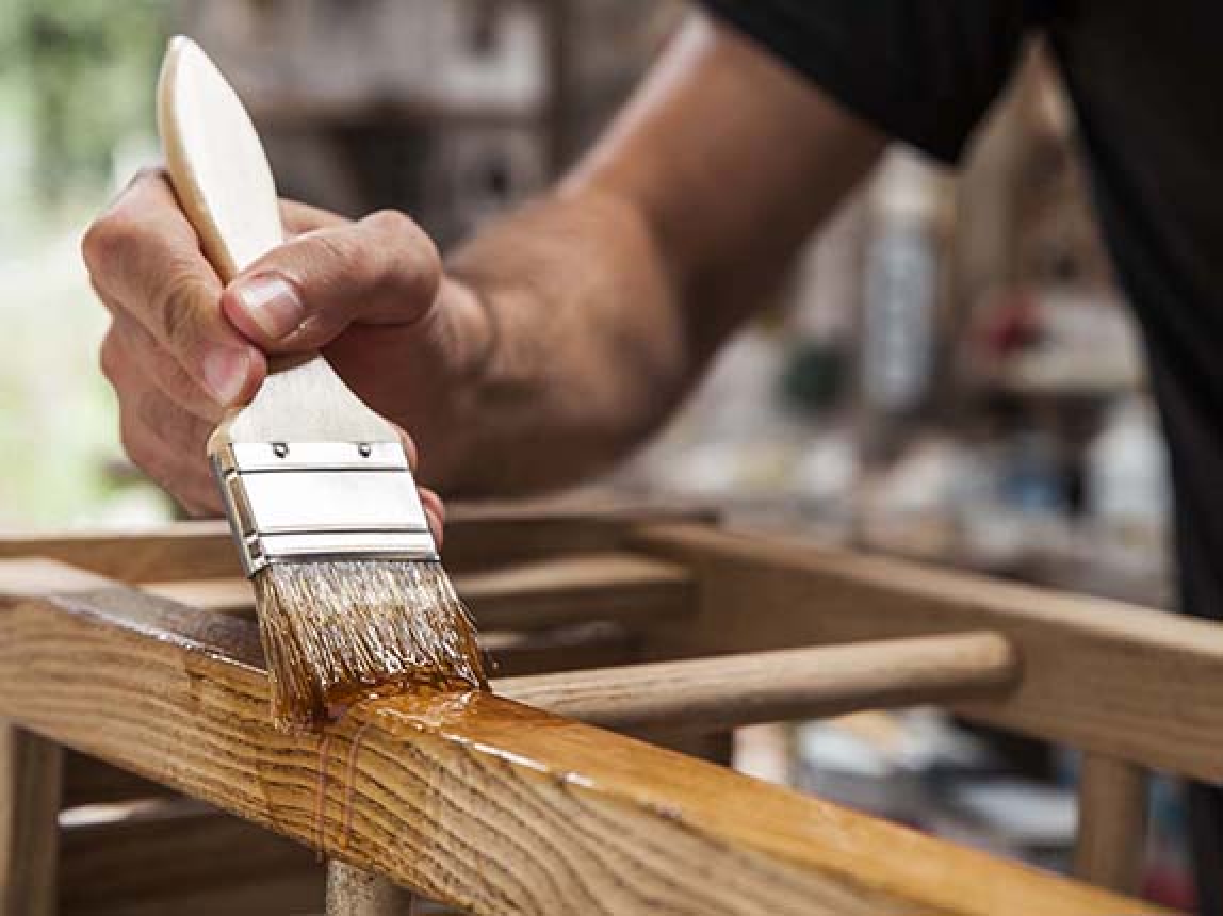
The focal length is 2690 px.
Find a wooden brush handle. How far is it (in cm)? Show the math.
Location: (239, 241)
Endpoints: (171, 41), (316, 437)
Span in pixels = √((316 − 171)² + (437 − 41)²) = 422 px
Physical span ≈ 11.3 cm
Depth = focal length × physical span ÷ span in pixels = 2690 × 11.3 ÷ 422 = 72.0 cm
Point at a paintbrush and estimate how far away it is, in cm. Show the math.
Location: (305, 461)
Endpoints: (177, 39), (382, 691)
Span in pixels = √((382 − 177)² + (691 − 39)²) = 683 px
Physical span ≈ 16.7 cm
Depth = focal length × physical span ÷ span in pixels = 2690 × 16.7 ÷ 683 = 65.8 cm
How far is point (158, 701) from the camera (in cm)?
66.7
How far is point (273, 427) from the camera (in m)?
0.665
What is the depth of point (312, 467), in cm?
65.8
